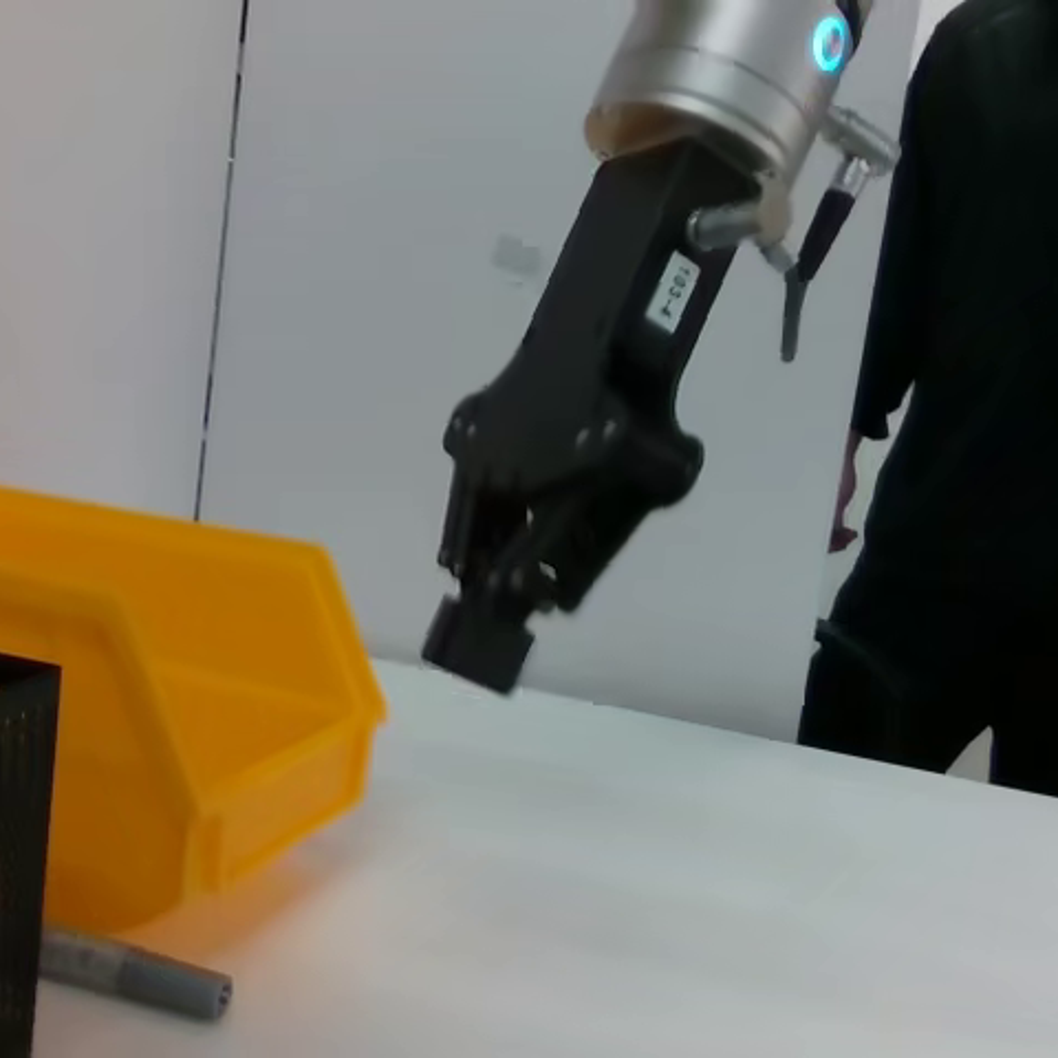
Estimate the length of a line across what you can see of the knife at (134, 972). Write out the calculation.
Actual size ~ 1.6 cm
Edge pixels: (127, 1002), (141, 949)
Apparent size = sqrt((141 - 127)**2 + (1002 - 949)**2) = 55 px
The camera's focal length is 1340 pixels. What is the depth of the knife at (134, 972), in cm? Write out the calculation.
Depth = focal length * actual size / apparent size = 1340 * 1.6 / 55 = 39.0 cm
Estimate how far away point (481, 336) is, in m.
0.836
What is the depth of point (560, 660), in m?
0.839
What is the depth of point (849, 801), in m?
0.675
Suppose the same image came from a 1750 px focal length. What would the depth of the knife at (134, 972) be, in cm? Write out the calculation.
Depth = focal length * actual size / apparent size = 1750 * 1.6 / 55 = 50.9 cm
